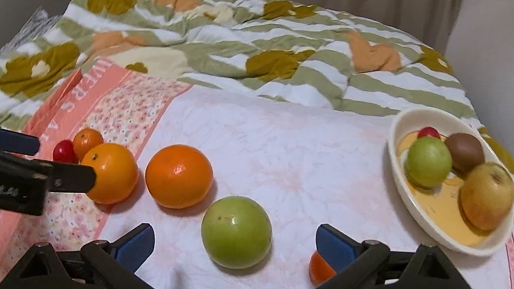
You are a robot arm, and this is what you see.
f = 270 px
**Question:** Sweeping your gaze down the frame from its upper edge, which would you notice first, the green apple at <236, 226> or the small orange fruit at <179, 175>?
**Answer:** The small orange fruit

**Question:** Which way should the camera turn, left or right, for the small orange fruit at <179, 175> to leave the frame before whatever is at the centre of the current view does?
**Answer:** Right

